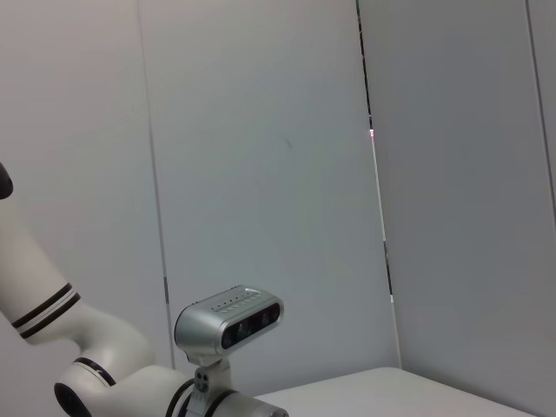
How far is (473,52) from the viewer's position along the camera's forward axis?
2.322ft

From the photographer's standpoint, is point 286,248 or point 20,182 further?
point 286,248

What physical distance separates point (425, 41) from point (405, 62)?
2.36 inches

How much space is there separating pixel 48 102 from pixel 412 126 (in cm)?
56.7

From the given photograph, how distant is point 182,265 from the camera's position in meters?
0.850

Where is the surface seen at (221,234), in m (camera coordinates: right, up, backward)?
(-0.105, -0.041, -0.876)

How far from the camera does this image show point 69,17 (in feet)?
2.674

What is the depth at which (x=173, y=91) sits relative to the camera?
864 mm

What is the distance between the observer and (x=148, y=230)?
2.740ft

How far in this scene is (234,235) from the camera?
2.901 ft

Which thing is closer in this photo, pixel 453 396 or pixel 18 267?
pixel 18 267

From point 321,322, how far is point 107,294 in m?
0.364

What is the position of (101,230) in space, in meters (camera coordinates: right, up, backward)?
(-0.280, -0.032, -0.811)

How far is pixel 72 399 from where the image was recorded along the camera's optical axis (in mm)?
451

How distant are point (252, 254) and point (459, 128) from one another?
0.385 m

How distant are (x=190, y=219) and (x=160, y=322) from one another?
170 mm

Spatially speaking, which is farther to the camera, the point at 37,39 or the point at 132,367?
the point at 37,39

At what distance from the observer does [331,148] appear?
0.958 metres

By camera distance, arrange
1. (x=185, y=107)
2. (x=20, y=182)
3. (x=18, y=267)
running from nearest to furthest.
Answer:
(x=18, y=267) → (x=20, y=182) → (x=185, y=107)

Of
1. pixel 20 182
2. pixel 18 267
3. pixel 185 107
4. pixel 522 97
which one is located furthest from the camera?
pixel 185 107

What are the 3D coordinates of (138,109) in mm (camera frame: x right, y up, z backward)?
(-231, 161, -842)

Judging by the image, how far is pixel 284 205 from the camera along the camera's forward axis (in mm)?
919
